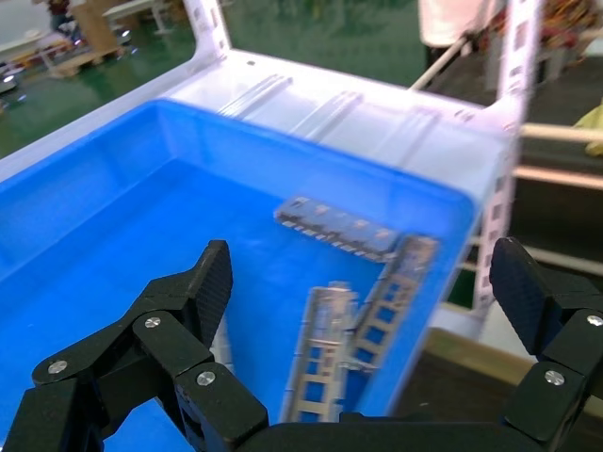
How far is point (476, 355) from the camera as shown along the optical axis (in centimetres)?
54.6

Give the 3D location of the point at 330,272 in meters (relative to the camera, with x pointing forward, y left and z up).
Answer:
(0.360, -0.026, -0.041)

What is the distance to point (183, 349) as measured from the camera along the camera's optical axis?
0.096 m

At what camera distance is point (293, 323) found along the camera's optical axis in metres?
0.325

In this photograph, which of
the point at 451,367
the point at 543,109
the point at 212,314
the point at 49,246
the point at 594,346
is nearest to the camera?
the point at 594,346

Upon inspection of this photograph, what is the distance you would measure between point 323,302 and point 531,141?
88.4 centimetres

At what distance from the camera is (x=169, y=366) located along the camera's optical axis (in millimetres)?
91

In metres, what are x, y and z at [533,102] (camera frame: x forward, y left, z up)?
(1.135, -0.674, 0.360)

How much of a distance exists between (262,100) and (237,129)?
223 mm

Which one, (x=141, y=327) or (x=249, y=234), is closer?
(x=141, y=327)

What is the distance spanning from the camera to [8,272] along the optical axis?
0.383m

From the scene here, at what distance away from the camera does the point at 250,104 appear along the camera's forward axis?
0.608 metres

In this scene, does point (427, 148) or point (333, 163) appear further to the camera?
point (427, 148)

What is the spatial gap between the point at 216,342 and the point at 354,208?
0.174 metres

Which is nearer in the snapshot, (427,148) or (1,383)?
(1,383)

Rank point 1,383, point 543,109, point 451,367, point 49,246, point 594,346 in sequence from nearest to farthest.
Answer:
point 594,346 → point 1,383 → point 49,246 → point 451,367 → point 543,109

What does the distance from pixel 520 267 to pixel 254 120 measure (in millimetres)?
497

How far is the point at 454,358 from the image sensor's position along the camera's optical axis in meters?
0.549

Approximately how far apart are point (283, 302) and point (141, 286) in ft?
0.409

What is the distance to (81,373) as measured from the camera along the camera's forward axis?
9.4 centimetres

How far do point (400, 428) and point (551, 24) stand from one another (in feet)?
4.831

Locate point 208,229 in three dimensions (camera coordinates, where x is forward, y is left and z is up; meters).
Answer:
(0.410, 0.090, -0.003)

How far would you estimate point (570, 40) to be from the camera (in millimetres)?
1202
